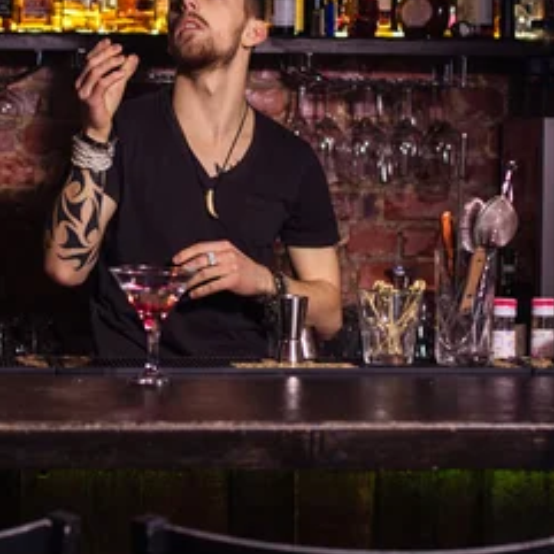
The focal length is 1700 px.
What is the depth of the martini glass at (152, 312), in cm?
244.3
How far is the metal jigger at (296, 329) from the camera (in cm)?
276.0
